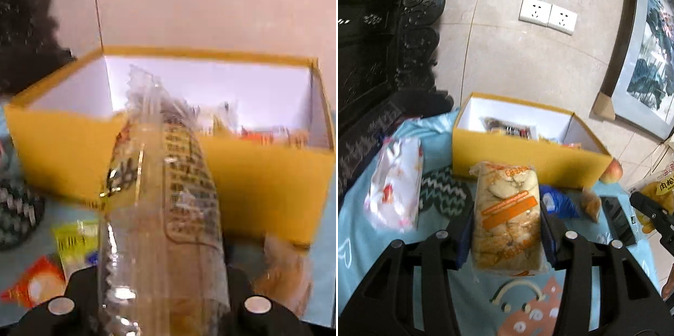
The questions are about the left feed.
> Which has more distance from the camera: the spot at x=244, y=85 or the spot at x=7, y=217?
the spot at x=244, y=85
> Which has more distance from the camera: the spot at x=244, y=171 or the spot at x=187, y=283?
the spot at x=244, y=171
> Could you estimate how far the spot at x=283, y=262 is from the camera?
around 253 millimetres
